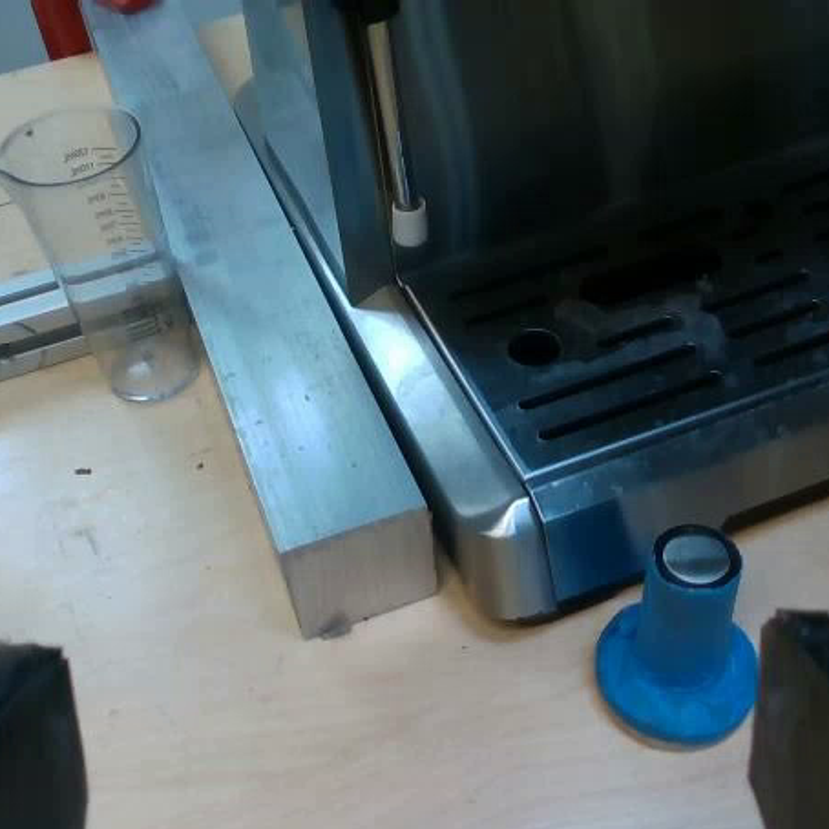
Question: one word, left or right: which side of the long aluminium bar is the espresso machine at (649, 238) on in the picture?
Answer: right

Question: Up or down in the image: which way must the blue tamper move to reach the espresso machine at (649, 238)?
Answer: up

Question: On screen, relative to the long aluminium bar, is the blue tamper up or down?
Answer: down

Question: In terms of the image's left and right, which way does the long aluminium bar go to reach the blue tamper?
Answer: right

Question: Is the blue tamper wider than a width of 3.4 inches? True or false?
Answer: false

